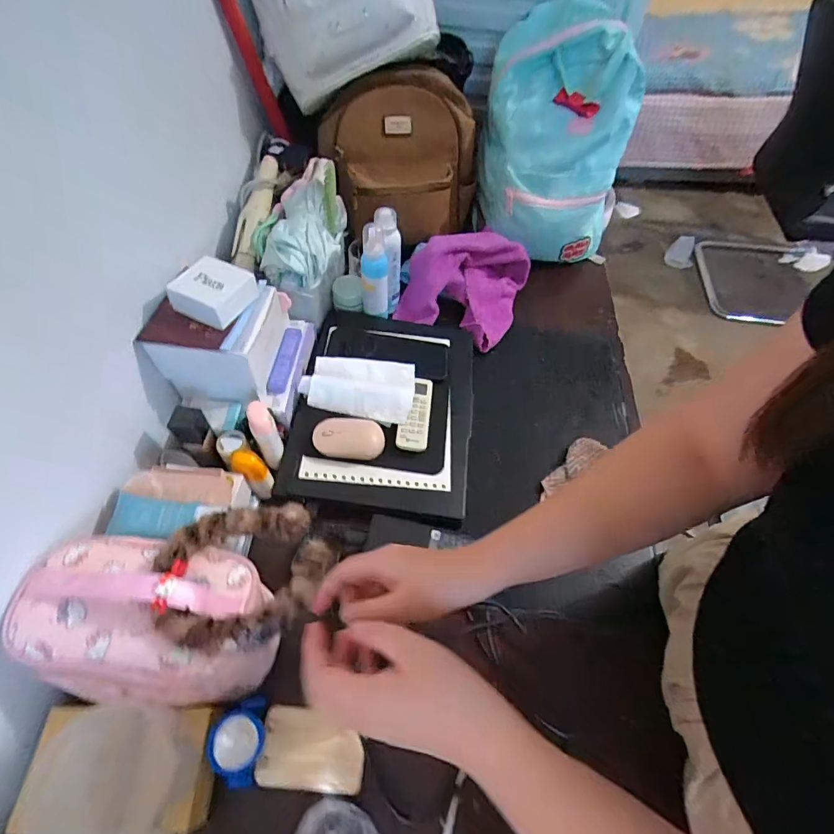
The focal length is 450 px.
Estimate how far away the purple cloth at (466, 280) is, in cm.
85.1
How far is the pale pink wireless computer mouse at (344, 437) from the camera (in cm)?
65.2
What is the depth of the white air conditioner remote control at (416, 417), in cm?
68.4
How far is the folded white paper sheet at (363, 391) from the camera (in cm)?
69.7
